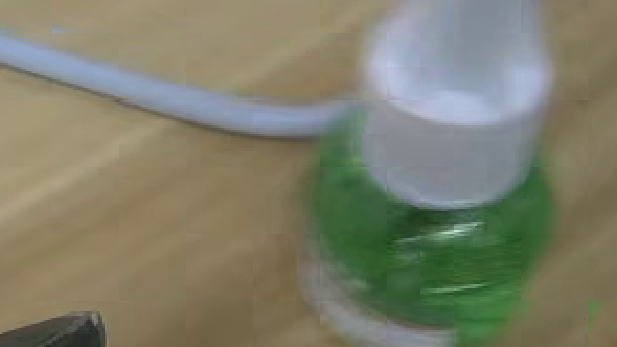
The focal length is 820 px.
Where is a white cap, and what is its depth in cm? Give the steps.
Location: (456, 70)
Edges: (369, 50), (547, 55)
Size in pixels = √((547 - 369)² + (55 - 50)²) = 178 px
Real size ≈ 2.5 cm
Distance = focal length × real size / size in pixels = 820 × 2.5 / 178 = 11.5 cm
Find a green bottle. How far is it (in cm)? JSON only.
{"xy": [429, 199], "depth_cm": 12.5}
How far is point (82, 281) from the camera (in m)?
0.177
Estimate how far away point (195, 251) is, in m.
0.182
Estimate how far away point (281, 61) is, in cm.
21.4
